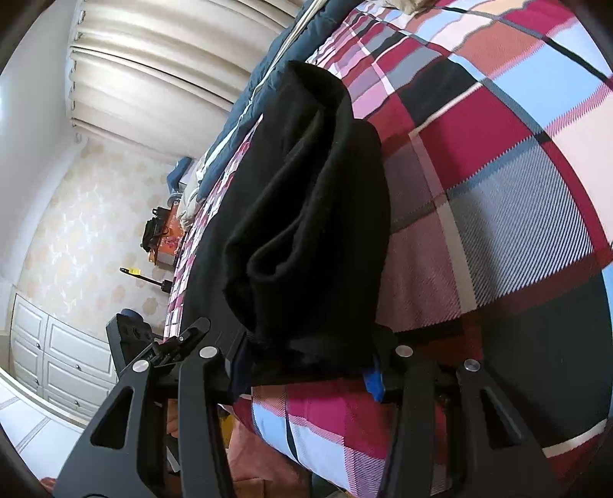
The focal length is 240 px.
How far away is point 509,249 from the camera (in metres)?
0.071

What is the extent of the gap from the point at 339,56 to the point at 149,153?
2422 mm

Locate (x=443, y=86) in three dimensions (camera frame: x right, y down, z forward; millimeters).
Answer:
(100, -117, 120)

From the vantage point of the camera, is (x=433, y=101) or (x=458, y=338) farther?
(x=433, y=101)

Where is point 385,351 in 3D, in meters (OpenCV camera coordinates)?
(0.029, 0.038, 0.077)

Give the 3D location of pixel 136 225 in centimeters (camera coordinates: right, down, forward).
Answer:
(-173.3, -22.1, 194.6)

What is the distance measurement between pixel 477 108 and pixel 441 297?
0.369 feet

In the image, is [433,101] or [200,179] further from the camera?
[200,179]

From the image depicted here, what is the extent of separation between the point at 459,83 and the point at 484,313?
149 mm

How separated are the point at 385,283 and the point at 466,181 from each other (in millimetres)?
70

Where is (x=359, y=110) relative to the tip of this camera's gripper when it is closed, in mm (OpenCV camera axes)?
(55, -182, 87)

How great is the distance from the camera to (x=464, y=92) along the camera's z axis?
104mm

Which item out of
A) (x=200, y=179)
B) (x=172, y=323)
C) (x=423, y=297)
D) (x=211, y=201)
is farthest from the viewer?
(x=200, y=179)

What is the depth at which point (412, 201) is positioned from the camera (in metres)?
0.123

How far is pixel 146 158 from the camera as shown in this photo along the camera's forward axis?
6.707ft

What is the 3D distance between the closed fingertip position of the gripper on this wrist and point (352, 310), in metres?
0.044

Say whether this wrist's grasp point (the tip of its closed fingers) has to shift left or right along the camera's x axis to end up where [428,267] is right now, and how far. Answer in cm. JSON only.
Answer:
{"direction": "right", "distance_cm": 5.8}

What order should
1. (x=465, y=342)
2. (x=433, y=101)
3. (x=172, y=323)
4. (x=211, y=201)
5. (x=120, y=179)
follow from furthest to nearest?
1. (x=120, y=179)
2. (x=211, y=201)
3. (x=172, y=323)
4. (x=433, y=101)
5. (x=465, y=342)

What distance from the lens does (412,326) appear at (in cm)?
10.0

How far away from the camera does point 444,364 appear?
79 mm

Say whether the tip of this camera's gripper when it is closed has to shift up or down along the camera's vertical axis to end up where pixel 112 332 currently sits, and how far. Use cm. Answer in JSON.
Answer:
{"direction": "down", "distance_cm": 6.8}

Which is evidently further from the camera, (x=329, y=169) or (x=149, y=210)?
(x=149, y=210)

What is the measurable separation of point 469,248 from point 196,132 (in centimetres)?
212.3

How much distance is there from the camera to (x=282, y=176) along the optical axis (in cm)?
9.4

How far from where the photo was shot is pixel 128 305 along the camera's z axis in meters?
1.698

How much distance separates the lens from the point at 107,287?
1612 millimetres
